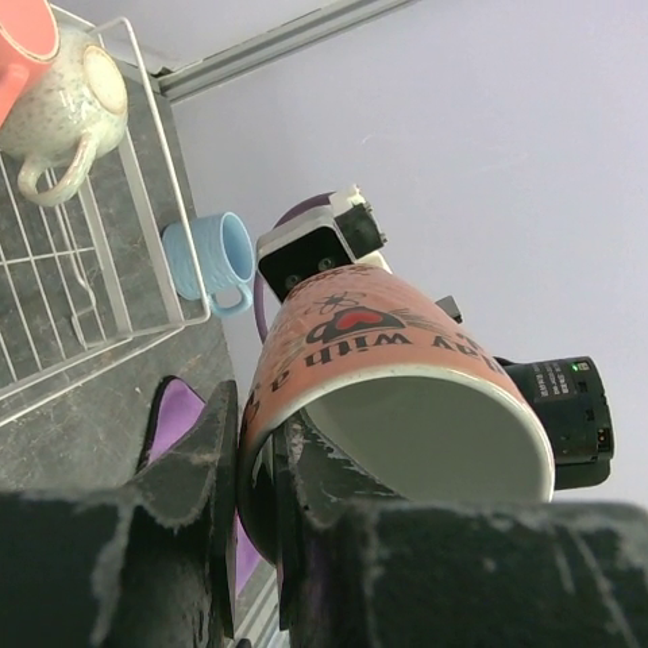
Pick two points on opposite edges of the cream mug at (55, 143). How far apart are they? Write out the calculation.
Actual size ≈ 12.2 cm
Edge pixels: (25, 195), (107, 54)
Size in the image = √((107 - 25)² + (195 - 54)²) = 163 px
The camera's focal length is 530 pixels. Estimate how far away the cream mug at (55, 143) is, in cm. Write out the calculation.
Distance = focal length × actual size / size in the image = 530 × 12.2 / 163 = 39.7 cm
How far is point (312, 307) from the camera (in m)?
0.138
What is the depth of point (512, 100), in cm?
65.8
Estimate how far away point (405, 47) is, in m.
0.691
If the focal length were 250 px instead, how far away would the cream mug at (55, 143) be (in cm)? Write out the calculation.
Distance = focal length × actual size / size in the image = 250 × 12.2 / 163 = 18.7 cm
